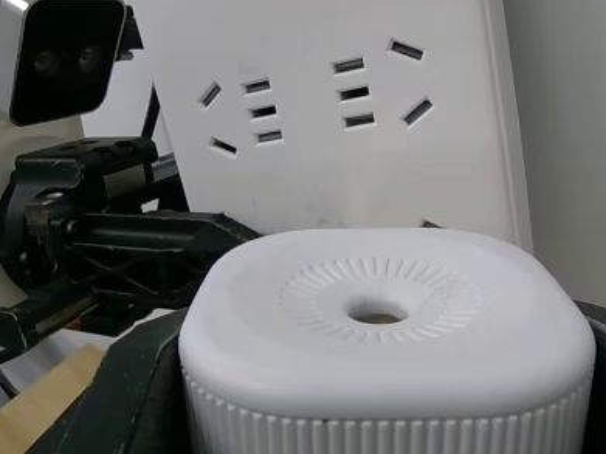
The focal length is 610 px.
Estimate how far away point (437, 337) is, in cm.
7.7
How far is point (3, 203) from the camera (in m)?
0.192
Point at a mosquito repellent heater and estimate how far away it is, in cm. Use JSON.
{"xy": [388, 405], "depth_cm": 6.6}
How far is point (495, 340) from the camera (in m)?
0.075
